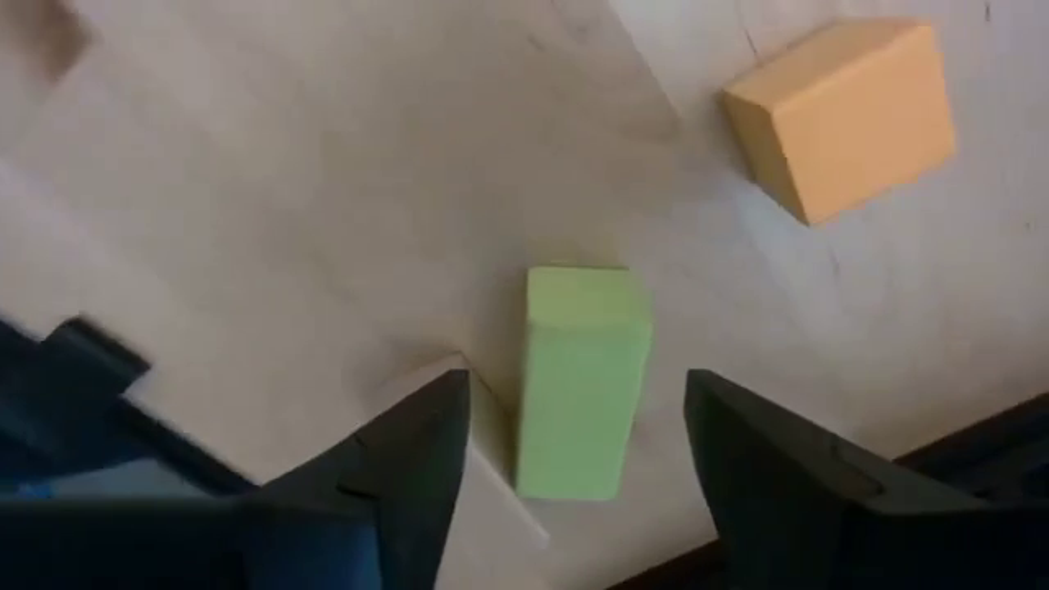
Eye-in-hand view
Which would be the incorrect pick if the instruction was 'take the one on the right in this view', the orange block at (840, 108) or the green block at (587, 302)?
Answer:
the green block
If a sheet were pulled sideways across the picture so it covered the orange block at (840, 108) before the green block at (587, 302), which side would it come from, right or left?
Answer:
right
